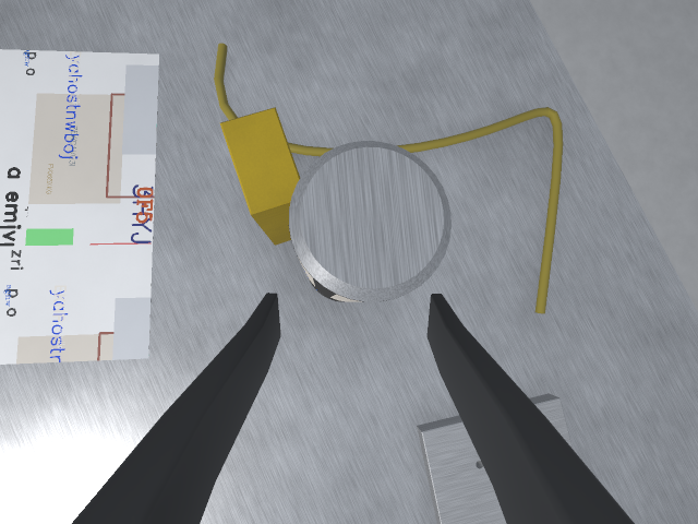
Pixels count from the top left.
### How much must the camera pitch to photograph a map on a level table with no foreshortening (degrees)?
8°

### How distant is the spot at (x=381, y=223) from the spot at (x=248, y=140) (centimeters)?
8.6 cm

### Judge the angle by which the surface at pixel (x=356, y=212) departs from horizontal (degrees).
0°

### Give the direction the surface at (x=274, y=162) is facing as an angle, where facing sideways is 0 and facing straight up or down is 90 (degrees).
90°

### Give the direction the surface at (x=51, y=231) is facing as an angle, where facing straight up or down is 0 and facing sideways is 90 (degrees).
0°

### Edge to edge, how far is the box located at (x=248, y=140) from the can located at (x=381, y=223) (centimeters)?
0.4 cm

